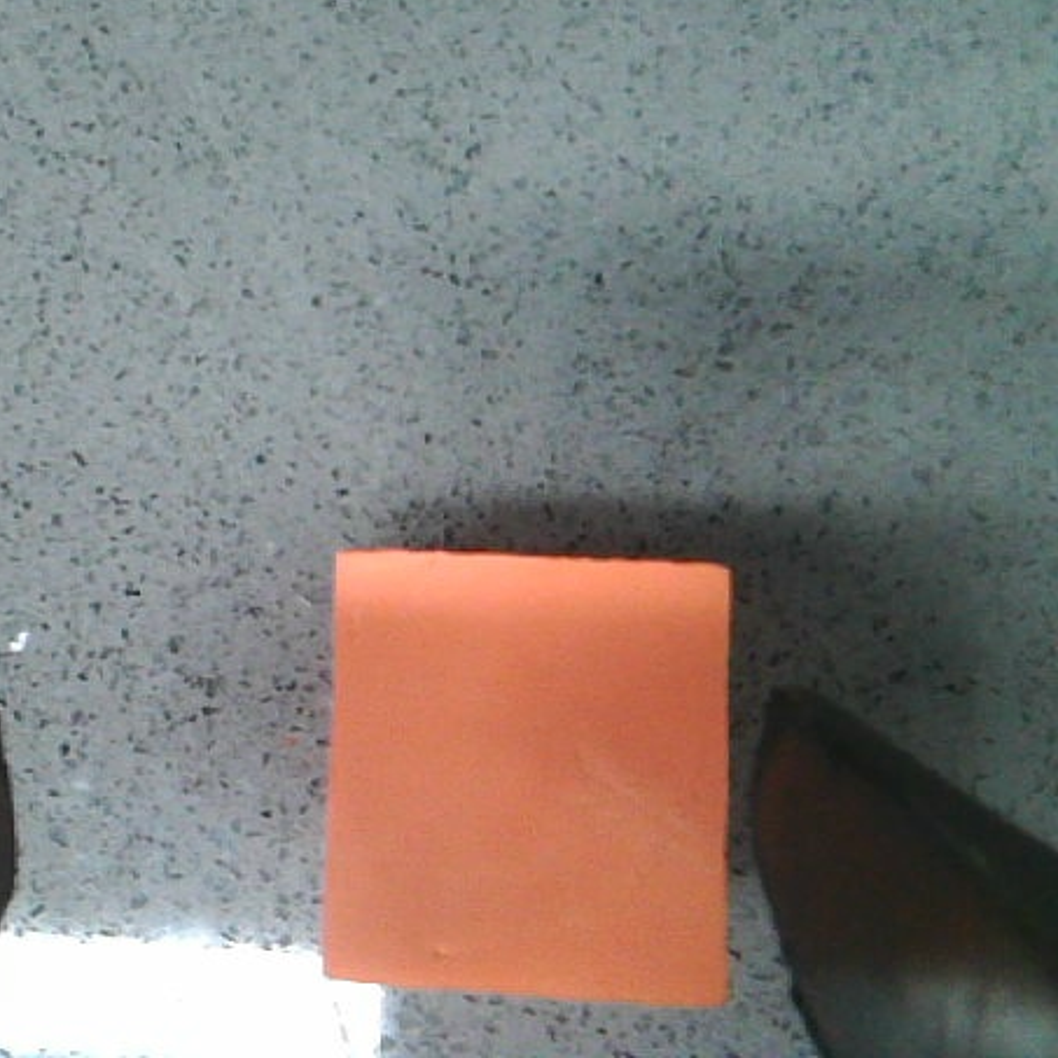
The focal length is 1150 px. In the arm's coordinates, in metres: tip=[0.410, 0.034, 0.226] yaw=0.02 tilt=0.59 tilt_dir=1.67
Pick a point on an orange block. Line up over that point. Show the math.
Orange block: at (531, 748)
Spot straight below the gripper: (427, 772)
Gap right in the picture ≈ 0.015 m
Gap up in the picture ≈ 0.003 m
Picture right, in the arm's axes = (cos(yaw), sin(yaw)) = (cos(0.02), sin(0.02)) = (1.000, 0.020)
Picture up, in the arm's axes = (-sin(yaw), cos(yaw)) = (-0.020, 1.000)
Move = gap right × picture right + gap up × picture up = 0.015 × (1.000, 0.020) + 0.003 × (-0.020, 1.000) = (0.015, 0.003) m
Target = tip + move = (0.410, 0.034) + (0.015, 0.003) = (0.425, 0.037) m
Distance to move = √(0.015² + 0.003²) = 0.015 m
Lined up already (within 0.02 m)? 0.015 < 0.02, so yes
